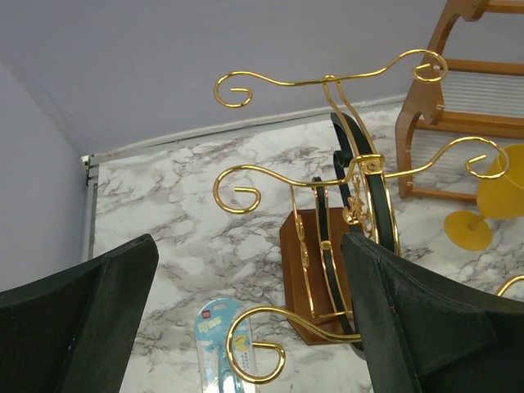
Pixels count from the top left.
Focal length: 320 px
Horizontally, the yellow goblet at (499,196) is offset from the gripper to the right.
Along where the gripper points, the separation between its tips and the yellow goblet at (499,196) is 19cm.
